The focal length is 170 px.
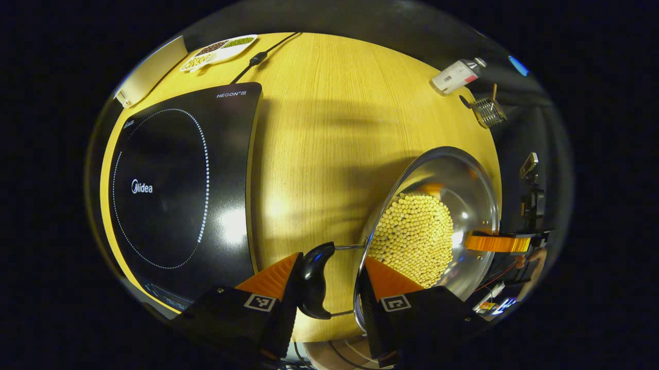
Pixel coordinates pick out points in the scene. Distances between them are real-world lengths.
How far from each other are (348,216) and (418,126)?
19.9 cm

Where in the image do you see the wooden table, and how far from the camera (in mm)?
(329, 128), 189 mm

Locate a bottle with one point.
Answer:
[455,76]

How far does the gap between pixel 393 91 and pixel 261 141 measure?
23.0 centimetres

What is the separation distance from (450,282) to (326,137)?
0.328m

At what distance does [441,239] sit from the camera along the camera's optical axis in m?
0.197

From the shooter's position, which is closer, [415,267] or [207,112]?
[207,112]

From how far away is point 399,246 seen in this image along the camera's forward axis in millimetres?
181

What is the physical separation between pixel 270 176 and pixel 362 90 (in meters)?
0.195

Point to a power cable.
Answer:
(257, 59)

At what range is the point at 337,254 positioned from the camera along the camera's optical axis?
18.2 centimetres

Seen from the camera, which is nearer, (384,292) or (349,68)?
(384,292)

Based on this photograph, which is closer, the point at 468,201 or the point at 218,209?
the point at 218,209

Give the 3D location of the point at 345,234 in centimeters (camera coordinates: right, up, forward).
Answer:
(1.8, -6.1, 18.5)

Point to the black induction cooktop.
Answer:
(174, 190)

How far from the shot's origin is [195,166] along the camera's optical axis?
0.110m

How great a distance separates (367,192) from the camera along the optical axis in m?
0.194

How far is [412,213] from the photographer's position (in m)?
0.194

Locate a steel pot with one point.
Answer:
(463, 174)

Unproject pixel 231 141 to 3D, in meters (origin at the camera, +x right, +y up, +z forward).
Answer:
(-0.085, 0.048, 0.120)

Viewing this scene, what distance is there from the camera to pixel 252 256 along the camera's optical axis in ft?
0.407

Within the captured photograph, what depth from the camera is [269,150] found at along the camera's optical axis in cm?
17.1

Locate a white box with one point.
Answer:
[149, 69]
